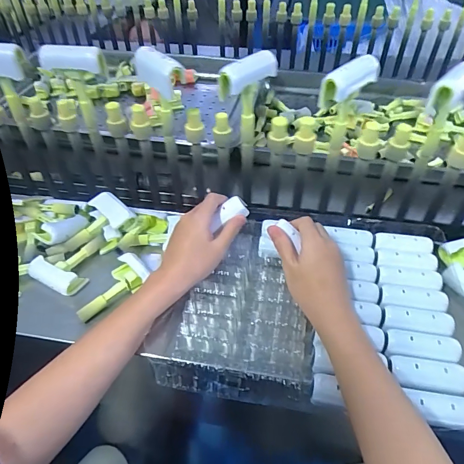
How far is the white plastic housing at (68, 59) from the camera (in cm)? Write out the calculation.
Edges: (38, 57), (104, 61)
Physical span ≈ 7.9 cm
Span in the image = √((104 - 38)² + (61 - 57)²) = 66 px
Focal length ≈ 370 px
Depth = focal length × physical span / span in the image = 370 × 7.9 / 66 = 44.3 cm
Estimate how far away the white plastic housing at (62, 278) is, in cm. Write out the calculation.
Edges: (28, 263), (80, 289)
Physical span ≈ 7.8 cm
Span in the image = √((80 - 28)² + (289 - 263)²) = 58 px
Depth = focal length × physical span / span in the image = 370 × 7.8 / 58 = 49.8 cm
